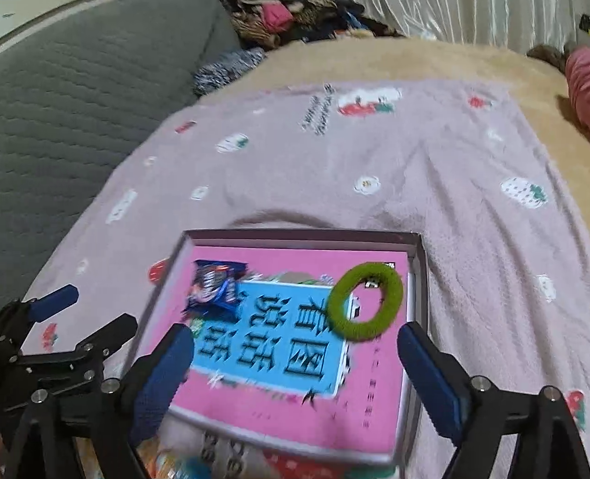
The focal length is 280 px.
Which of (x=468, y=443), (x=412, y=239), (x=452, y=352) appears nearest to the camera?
(x=468, y=443)

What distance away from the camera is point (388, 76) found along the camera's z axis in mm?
664

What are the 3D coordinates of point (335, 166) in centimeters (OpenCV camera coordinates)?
(6.1, -11.1, 41.4)

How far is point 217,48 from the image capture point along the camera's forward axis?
1.11 metres

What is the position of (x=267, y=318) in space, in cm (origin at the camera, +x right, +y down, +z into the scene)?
(-2.9, 8.3, 29.1)

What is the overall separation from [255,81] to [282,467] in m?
1.06

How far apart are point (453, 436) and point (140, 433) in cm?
9.3

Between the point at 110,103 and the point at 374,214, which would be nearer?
the point at 374,214

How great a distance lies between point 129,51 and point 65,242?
709 millimetres

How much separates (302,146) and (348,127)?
0.321 feet

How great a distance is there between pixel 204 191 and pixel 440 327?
0.40 metres

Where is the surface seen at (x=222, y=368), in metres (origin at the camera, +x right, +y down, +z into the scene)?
(-0.076, 0.133, 0.264)

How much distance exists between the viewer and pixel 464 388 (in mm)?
67

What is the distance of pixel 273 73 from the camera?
35.82 inches

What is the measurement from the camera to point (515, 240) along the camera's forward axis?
258 millimetres

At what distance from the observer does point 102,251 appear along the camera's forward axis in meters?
0.43

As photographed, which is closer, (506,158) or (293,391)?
(293,391)

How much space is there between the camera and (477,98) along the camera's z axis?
48.0 centimetres

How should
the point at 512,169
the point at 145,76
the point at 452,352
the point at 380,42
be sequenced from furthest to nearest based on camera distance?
the point at 380,42, the point at 145,76, the point at 512,169, the point at 452,352

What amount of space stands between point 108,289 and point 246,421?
0.30 metres

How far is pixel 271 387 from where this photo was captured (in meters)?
0.24

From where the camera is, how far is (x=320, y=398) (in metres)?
0.22

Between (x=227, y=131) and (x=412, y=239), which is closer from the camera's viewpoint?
(x=412, y=239)
